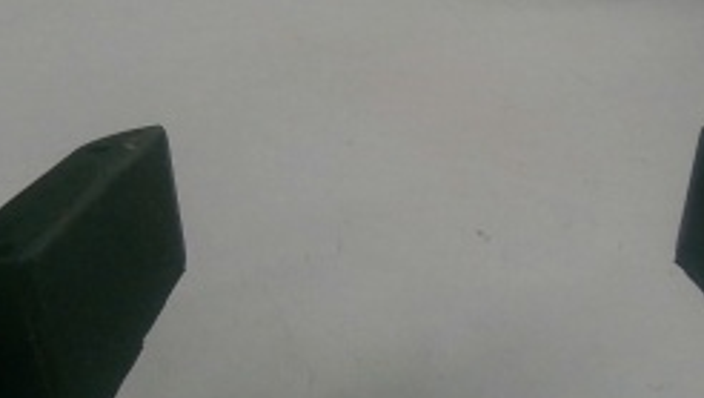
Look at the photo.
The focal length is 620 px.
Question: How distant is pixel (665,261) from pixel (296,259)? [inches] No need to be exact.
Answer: Approx. 4 in

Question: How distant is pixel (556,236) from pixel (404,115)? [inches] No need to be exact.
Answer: Approx. 3 in

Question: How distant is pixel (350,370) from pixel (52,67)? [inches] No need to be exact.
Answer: Approx. 6 in

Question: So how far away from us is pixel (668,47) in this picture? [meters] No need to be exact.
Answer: Approx. 0.26 m

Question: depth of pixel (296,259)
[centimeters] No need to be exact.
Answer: Approx. 18 cm

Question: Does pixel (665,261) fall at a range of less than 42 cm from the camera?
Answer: Yep

